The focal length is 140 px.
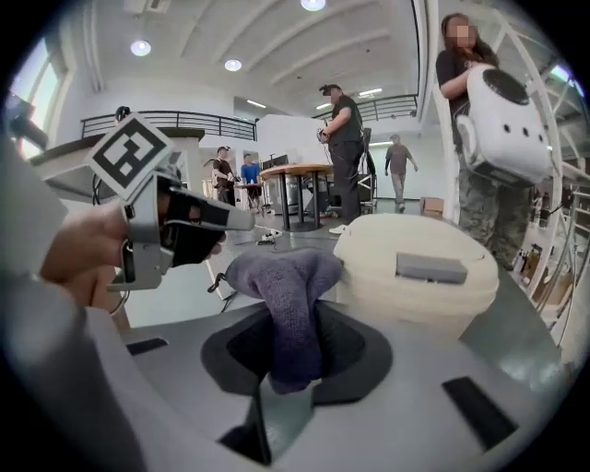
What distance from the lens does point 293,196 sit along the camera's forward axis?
2687 millimetres

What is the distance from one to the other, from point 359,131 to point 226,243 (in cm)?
178.5

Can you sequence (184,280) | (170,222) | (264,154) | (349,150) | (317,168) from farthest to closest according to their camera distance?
(264,154)
(317,168)
(349,150)
(184,280)
(170,222)

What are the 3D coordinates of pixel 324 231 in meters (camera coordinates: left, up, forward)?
(-0.329, 0.000, 1.617)

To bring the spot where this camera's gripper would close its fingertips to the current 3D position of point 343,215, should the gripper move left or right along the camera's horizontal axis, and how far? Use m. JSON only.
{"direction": "right", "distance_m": 0.499}

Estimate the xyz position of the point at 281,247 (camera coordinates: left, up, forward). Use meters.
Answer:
(0.131, -0.142, 1.245)

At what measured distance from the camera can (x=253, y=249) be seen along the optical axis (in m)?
1.250

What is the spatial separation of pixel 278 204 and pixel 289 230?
4.451 feet

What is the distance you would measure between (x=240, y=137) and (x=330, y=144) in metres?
5.165

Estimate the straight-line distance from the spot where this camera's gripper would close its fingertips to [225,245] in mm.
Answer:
1485

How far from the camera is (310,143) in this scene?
370.0cm

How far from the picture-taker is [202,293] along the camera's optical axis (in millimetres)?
643

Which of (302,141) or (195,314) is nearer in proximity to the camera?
(195,314)

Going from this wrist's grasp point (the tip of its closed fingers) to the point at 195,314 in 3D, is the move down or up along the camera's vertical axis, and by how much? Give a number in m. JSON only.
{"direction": "down", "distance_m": 0.326}

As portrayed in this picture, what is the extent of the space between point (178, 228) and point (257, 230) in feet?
5.941

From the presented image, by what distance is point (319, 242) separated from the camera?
1.290 meters

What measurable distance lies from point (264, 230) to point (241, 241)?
41.8 cm

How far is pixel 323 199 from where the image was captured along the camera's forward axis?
7.377 feet

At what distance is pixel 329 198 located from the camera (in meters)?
2.256

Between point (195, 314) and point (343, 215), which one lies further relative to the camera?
point (343, 215)

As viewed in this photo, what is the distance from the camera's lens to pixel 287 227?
1782 millimetres

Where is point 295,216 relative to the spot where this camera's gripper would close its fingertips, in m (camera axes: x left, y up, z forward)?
(0.006, 0.367, 2.649)

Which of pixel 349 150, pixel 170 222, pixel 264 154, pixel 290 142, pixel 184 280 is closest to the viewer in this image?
pixel 170 222

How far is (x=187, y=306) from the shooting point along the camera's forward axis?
0.541m

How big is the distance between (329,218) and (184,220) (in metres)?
2.301

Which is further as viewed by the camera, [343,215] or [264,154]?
[264,154]

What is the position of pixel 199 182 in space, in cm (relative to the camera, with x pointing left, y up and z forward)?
(38.0, 19.3, 46.7)
